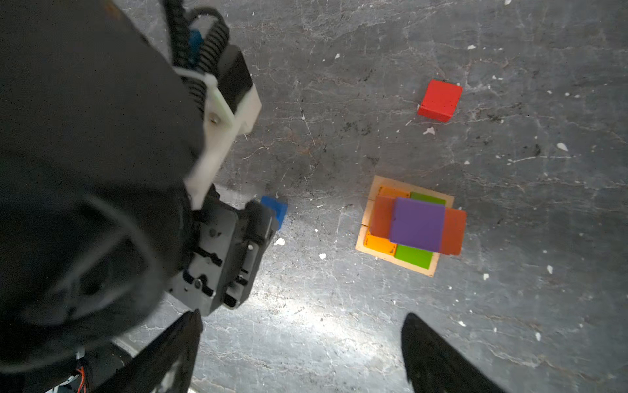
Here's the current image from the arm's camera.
Prompt: With 12 o'clock as straight ahead, which is closer to the direction of the tower for a viewer at the camera looking where it looks: 9 o'clock or 3 o'clock?
Response: 3 o'clock

Prompt: If the loose red cube seen at column 439, row 100 were moved to exactly where the tower is, would it look smaller in the photo?
Response: No

Prompt: If both were identical tools, which would look larger to this wrist camera, the tower or the loose red cube seen at column 439, row 100?
Response: The tower

